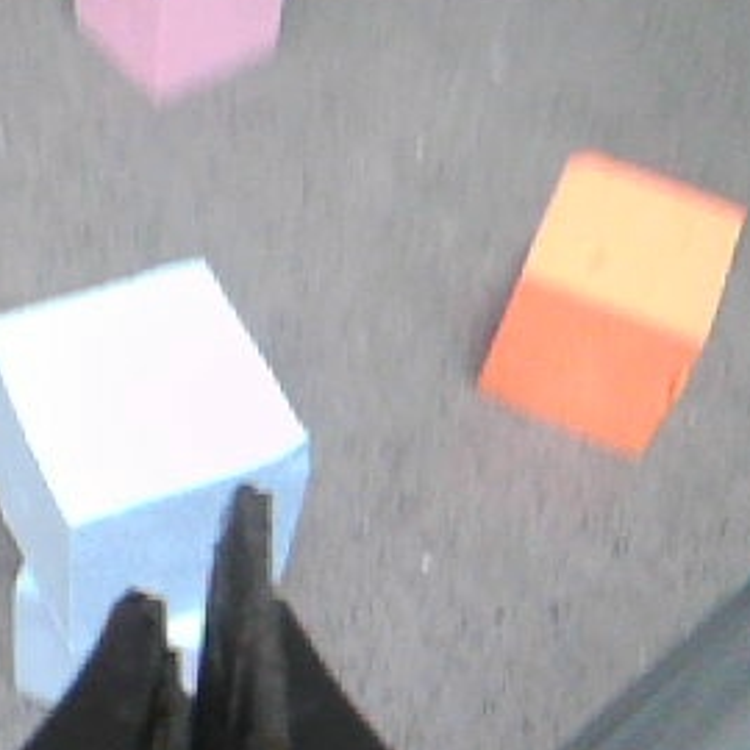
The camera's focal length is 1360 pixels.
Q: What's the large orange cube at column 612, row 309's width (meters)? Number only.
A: 0.057
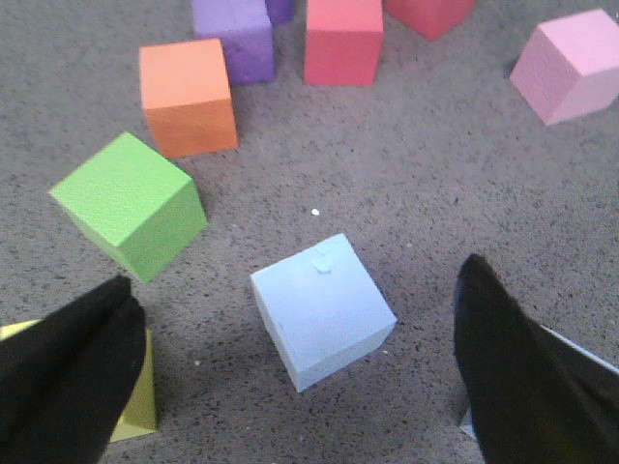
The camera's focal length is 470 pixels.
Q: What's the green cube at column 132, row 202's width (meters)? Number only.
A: 0.082
